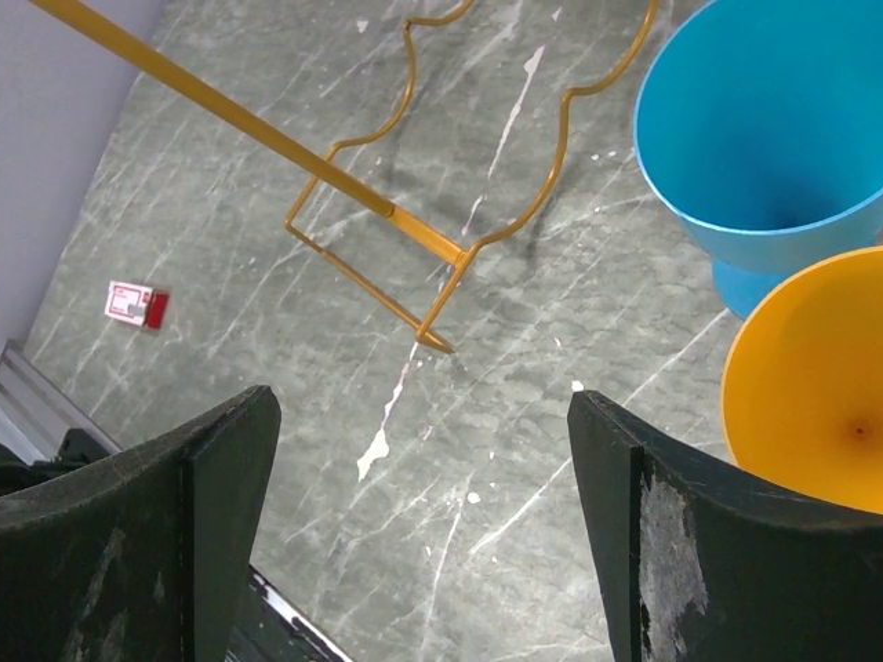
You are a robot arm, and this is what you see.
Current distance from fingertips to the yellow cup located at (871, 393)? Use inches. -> 7 inches
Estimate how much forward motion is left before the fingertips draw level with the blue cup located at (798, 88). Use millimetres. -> 125 millimetres
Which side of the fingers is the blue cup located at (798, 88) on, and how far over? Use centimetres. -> Right: 13 centimetres
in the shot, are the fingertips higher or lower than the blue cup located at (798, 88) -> Lower
